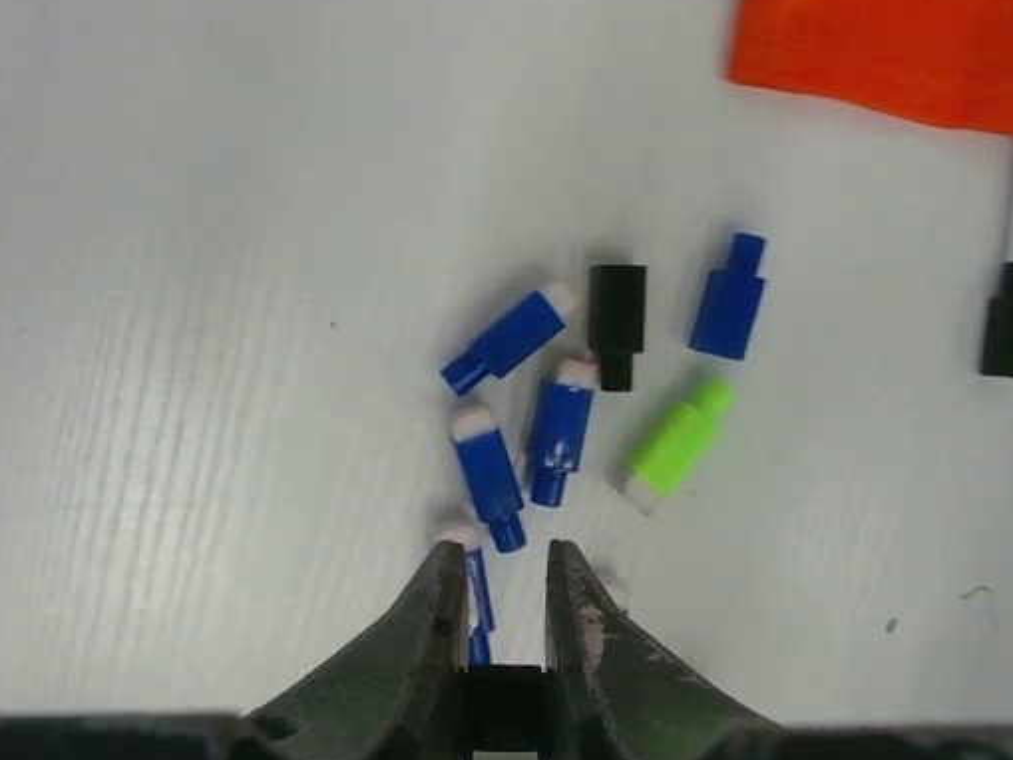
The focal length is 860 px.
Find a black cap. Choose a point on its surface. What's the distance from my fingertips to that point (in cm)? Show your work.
Where the fingertips would meet: at (508, 559), depth ≈ 14.9 cm
Black cap: at (619, 279), depth ≈ 22.3 cm
Forward = object depth − fingertip depth = 22.3 − 14.9 = 7.4 cm
Right of the fingertips ≈ 2.8 cm
Down from the fingertips ≈ -6.3 cm
Distance = √(forward² + right² + down²) = √(7.4² + 2.8² + (-6.3)²) = 10.1 cm
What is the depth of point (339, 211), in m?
0.218
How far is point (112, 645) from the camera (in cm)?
22.7
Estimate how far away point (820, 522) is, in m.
0.255
